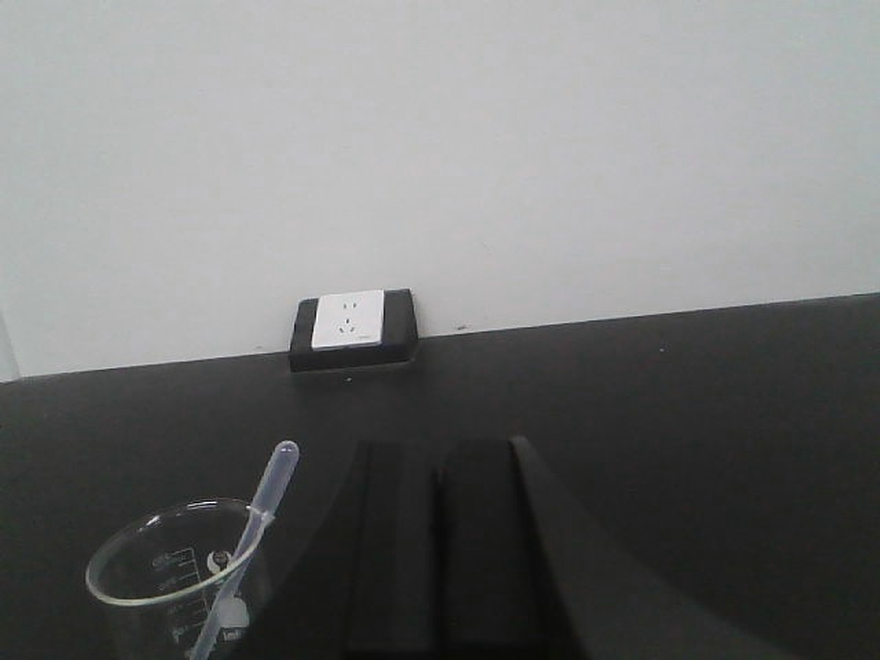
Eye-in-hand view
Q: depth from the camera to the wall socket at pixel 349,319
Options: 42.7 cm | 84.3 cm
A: 84.3 cm
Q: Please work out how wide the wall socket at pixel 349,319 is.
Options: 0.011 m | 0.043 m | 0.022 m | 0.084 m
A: 0.084 m
